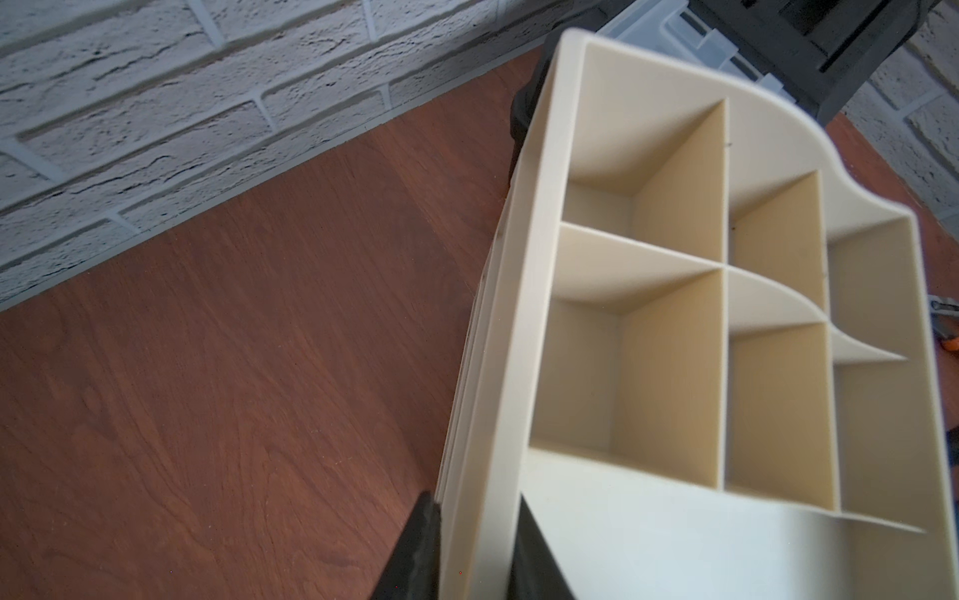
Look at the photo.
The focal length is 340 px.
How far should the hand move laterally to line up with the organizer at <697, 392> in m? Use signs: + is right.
0.072
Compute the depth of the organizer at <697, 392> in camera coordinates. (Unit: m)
0.108
